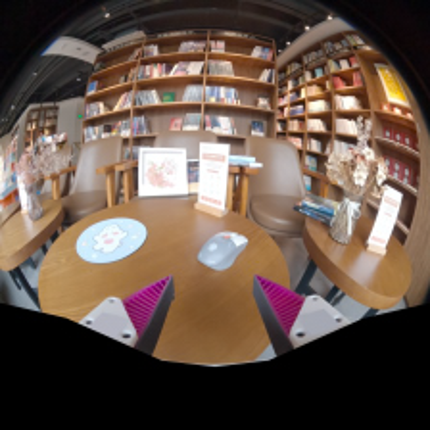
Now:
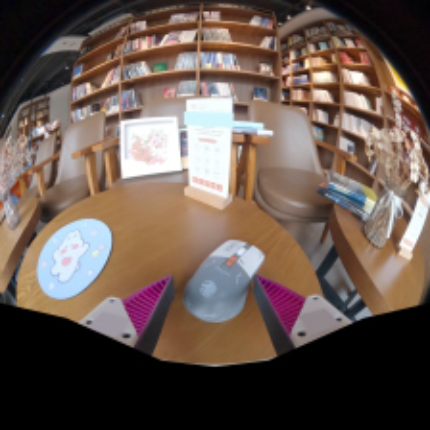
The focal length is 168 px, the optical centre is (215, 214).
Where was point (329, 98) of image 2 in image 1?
[322, 127]
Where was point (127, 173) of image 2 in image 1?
[143, 193]
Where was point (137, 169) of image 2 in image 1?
[151, 190]
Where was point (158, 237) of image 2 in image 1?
[179, 229]
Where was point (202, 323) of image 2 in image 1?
[208, 270]
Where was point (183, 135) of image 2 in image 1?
[190, 165]
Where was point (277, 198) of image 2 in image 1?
[264, 217]
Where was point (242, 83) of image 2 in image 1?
[242, 116]
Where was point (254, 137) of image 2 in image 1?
[247, 168]
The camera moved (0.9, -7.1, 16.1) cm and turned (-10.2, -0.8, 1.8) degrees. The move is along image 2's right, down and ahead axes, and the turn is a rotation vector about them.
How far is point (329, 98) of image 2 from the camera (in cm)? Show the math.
Same point in image 1: (322, 127)
Lens distortion: too large to triangulate
Depth ≈ 153.9 cm
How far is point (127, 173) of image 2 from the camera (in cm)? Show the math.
Same point in image 1: (143, 193)
Lens distortion: too large to triangulate
Depth ≈ 67.6 cm
